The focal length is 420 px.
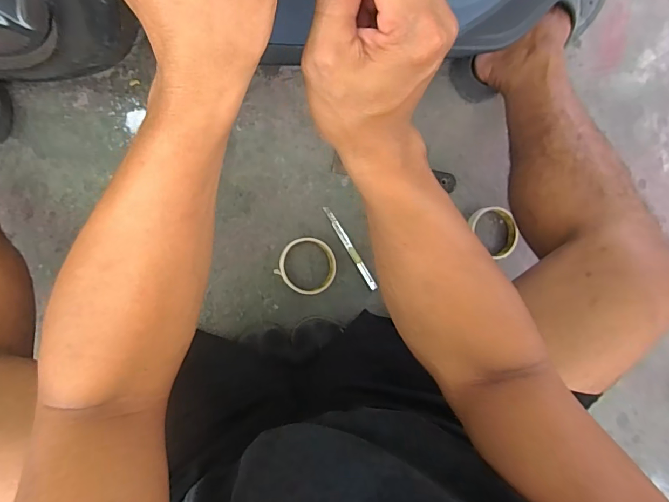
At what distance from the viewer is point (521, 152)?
1.986 feet

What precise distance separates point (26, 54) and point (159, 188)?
1.200 feet

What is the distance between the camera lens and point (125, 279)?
22.3 centimetres

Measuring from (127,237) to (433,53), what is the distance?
186mm

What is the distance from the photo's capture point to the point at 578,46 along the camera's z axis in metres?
0.777

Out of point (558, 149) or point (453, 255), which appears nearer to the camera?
point (453, 255)

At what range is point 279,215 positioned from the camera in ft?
2.119

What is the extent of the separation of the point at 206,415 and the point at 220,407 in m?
0.022

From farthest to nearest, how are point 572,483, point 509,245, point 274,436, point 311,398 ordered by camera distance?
point 509,245 → point 311,398 → point 274,436 → point 572,483

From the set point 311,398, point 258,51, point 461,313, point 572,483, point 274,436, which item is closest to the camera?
point 258,51

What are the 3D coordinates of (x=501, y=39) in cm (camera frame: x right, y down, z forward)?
(19.5, -25.0, 52.3)

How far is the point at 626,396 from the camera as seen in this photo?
832 mm

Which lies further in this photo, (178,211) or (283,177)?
(283,177)

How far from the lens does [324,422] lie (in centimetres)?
40.4

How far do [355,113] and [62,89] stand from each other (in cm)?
51.3

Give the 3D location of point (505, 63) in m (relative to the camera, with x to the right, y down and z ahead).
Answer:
(0.249, -0.277, 0.653)

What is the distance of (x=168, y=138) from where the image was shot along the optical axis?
20.2 cm

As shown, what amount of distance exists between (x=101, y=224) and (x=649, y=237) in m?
0.540

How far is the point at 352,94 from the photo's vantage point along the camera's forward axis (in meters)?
0.238

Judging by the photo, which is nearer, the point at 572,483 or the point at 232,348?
the point at 572,483

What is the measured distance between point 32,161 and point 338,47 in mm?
524

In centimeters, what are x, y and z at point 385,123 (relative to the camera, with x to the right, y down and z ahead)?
(2.9, -7.5, 25.3)

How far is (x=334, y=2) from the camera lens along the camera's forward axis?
0.219 metres
